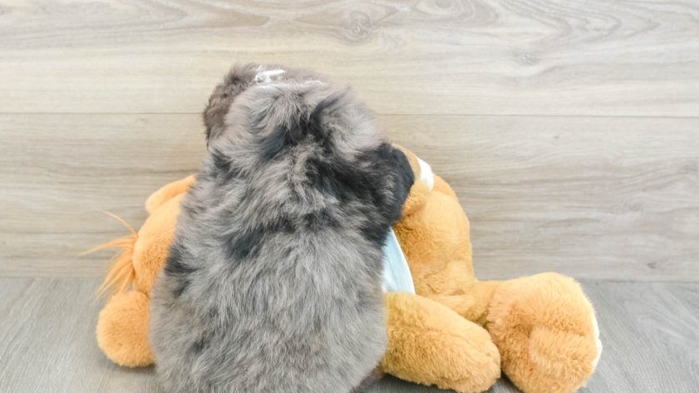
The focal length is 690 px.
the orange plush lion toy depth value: 49 centimeters
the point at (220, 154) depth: 44 centimeters
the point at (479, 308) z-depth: 53 centimeters
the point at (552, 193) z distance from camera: 64 centimeters
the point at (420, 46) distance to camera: 59 centimeters
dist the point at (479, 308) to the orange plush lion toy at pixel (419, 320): 7 centimeters
